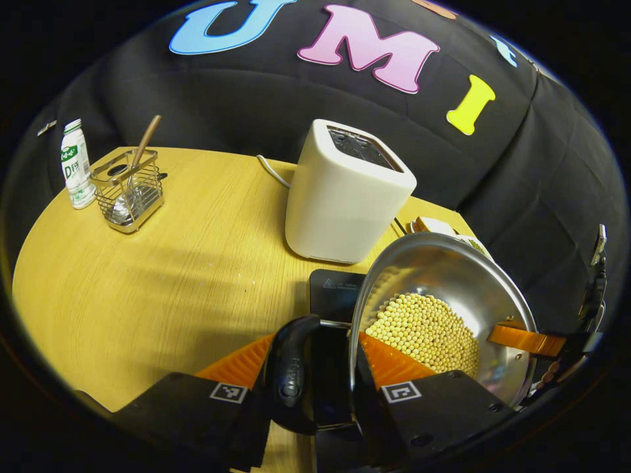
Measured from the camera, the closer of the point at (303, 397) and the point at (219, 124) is the point at (303, 397).
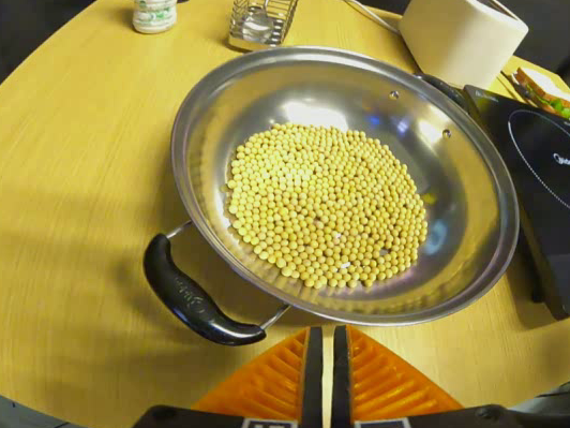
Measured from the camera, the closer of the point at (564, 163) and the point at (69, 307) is the point at (69, 307).
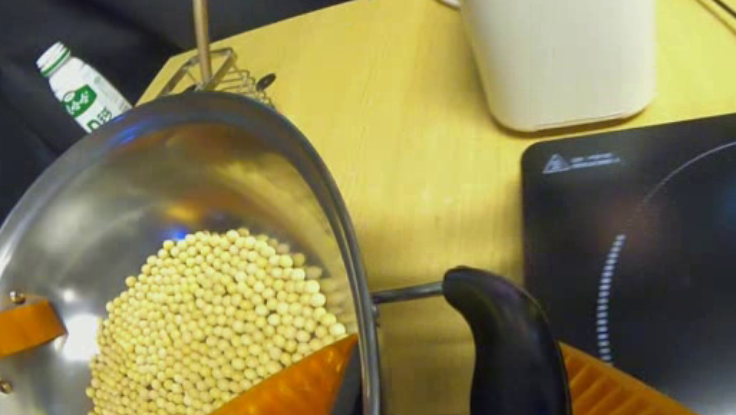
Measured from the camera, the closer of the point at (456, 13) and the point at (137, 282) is the point at (137, 282).
